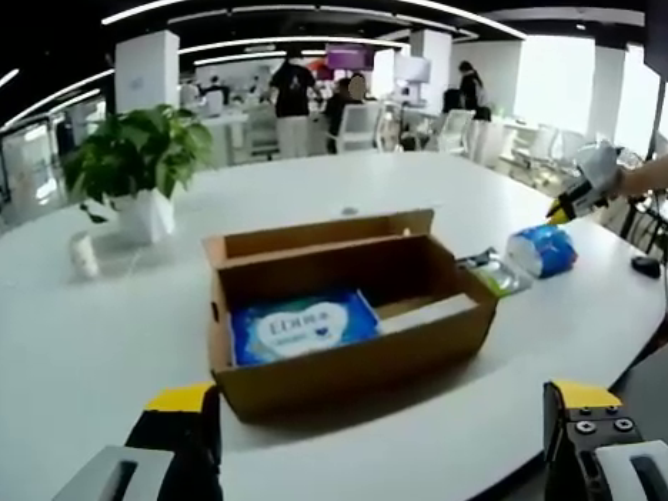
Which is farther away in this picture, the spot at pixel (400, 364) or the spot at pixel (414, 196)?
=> The spot at pixel (414, 196) is further.
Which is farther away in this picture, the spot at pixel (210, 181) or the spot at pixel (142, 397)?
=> The spot at pixel (210, 181) is further.
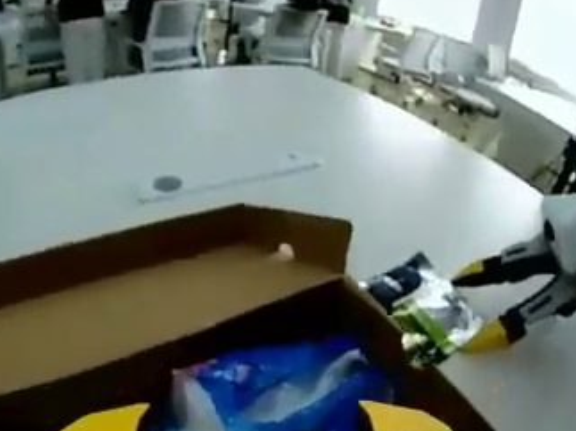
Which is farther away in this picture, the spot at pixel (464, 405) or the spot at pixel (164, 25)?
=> The spot at pixel (164, 25) is further.
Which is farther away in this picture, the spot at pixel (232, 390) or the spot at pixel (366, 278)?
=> The spot at pixel (366, 278) is further.
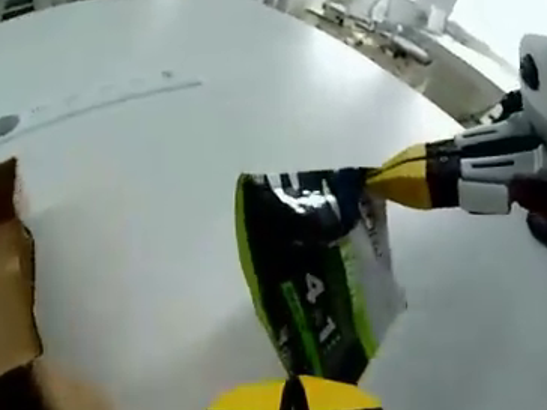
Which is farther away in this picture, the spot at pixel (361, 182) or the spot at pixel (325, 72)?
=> The spot at pixel (325, 72) is further.
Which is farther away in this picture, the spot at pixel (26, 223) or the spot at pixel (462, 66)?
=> The spot at pixel (462, 66) is further.
